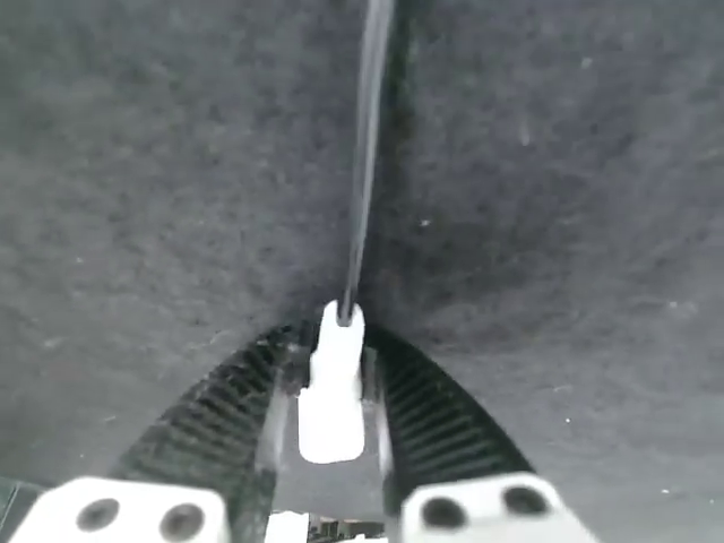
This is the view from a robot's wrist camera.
The distance between the lens and pixel (276, 83) is 7.7 centimetres.
Pixel (404, 428) and pixel (368, 275) sit about 3.3 centimetres from each other.
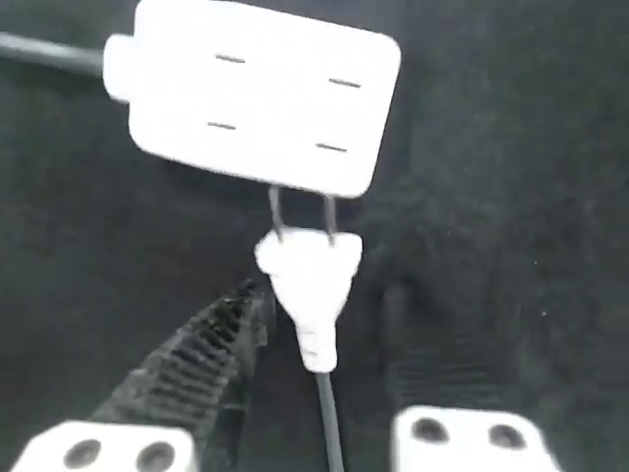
The distance between the lens and pixel (546, 330) is 12.9 centimetres.
Pixel (405, 65) and pixel (551, 364) sit about 9.6 centimetres from each other.
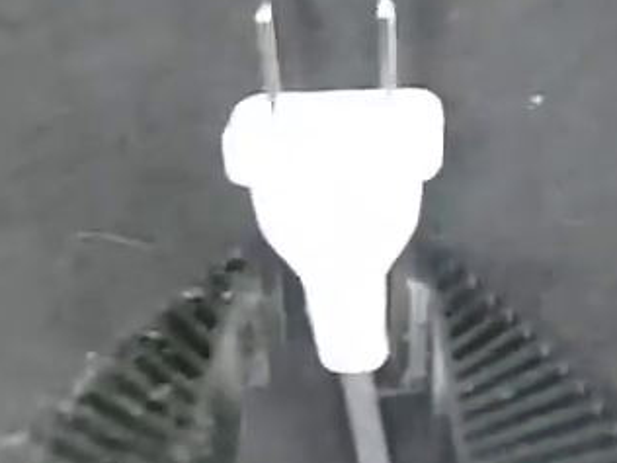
The distance between the lens and pixel (209, 10) is 10.3 centimetres.
Pixel (157, 278) and pixel (151, 446) sit about 3.6 centimetres from each other.
